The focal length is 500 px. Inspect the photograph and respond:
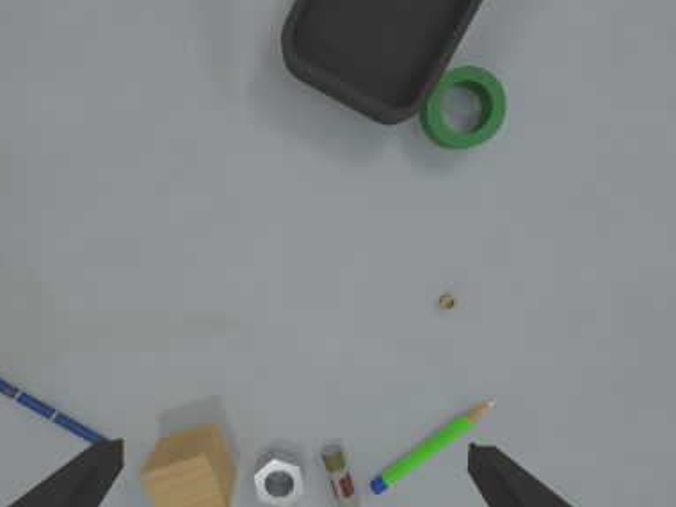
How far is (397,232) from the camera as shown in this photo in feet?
1.110

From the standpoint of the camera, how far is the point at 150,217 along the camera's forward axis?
0.323 m

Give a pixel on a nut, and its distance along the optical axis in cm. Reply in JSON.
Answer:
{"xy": [273, 488], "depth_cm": 34.9}

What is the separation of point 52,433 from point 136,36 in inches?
10.95

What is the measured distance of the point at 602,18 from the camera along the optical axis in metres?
0.330

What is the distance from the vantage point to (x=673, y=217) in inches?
13.88

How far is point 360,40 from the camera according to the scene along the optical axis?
316mm

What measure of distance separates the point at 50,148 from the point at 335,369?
0.241 metres

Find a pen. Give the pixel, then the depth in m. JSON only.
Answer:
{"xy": [15, 394], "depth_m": 0.325}

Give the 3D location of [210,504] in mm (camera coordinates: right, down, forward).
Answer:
(-81, 159, 309)

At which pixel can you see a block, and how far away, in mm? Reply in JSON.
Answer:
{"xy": [189, 477], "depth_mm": 305}

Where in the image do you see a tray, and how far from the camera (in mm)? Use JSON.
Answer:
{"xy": [392, 6], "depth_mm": 315}

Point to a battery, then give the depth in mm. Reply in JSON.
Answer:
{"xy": [340, 482], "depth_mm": 346}

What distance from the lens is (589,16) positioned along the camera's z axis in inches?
12.95

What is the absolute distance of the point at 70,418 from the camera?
1.097 feet

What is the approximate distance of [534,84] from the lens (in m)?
0.332

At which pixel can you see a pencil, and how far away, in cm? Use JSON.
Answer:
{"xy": [427, 449], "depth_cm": 35.3}

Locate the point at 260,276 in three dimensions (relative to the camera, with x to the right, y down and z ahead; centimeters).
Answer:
(-5.3, 1.6, 33.5)
